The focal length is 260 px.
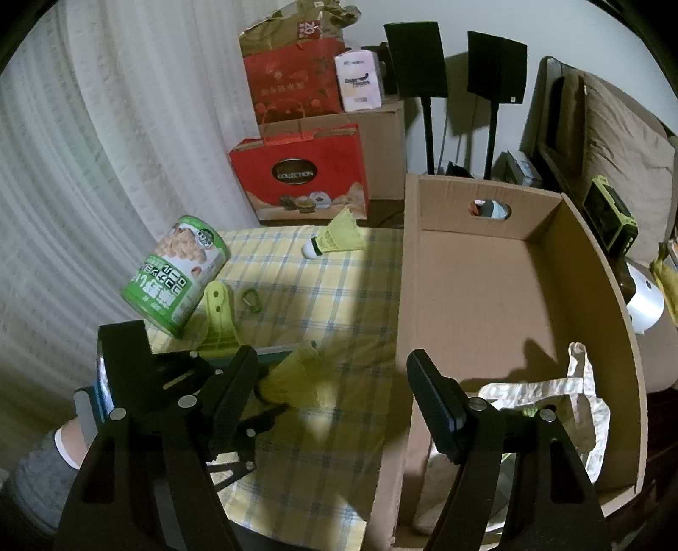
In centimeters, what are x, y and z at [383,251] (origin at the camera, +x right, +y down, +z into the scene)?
(6.8, -4.0, 34.0)

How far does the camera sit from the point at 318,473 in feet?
0.612

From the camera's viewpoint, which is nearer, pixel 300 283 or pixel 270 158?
pixel 300 283

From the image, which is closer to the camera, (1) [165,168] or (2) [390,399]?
(2) [390,399]

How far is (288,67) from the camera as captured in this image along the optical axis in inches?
18.05

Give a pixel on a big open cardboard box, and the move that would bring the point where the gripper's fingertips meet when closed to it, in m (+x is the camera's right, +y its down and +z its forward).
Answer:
(500, 305), offset (0.193, -0.010, 0.126)

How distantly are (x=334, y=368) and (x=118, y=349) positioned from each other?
0.653 feet

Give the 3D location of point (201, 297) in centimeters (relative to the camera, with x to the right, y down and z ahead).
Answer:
(-18.2, 2.2, 33.3)

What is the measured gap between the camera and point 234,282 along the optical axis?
35.5 cm

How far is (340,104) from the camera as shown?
550mm

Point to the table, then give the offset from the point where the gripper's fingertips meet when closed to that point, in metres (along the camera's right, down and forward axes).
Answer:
[339, 296], offset (0.008, -0.019, 0.179)

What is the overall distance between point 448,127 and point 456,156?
0.426 feet

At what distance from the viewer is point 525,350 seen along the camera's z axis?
21.5 centimetres

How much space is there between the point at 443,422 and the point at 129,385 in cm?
13.3

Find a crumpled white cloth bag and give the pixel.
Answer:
[547,394]

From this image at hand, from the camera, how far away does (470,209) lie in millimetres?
306

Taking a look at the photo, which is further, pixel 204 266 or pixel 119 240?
pixel 119 240

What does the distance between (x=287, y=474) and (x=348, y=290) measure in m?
0.214

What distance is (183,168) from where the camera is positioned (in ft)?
1.389

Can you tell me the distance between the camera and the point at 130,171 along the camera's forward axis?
0.976ft
